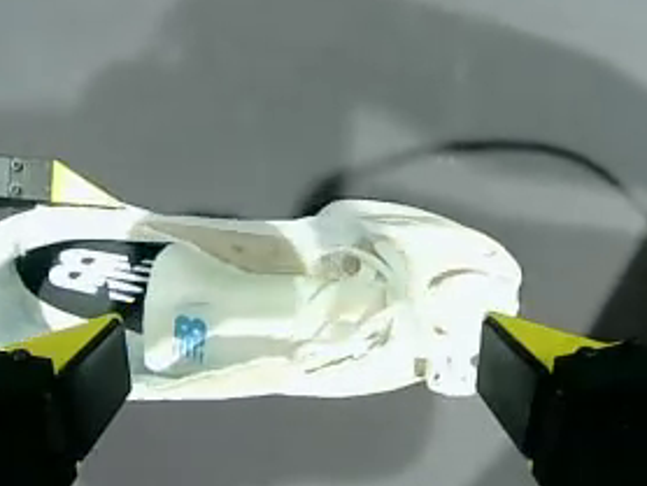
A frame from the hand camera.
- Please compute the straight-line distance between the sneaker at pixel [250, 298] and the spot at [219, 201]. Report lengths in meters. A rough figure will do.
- 0.10 m
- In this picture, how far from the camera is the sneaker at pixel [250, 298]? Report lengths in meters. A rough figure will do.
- 0.20 m
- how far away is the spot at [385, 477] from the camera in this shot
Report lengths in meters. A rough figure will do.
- 0.31 m
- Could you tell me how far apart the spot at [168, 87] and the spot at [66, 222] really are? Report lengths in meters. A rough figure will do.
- 0.12 m
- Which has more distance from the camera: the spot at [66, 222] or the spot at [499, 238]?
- The spot at [499, 238]
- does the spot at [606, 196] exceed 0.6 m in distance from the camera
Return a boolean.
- False
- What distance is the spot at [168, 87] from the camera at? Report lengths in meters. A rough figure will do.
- 0.26 m
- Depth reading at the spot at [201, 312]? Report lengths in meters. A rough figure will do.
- 0.19 m
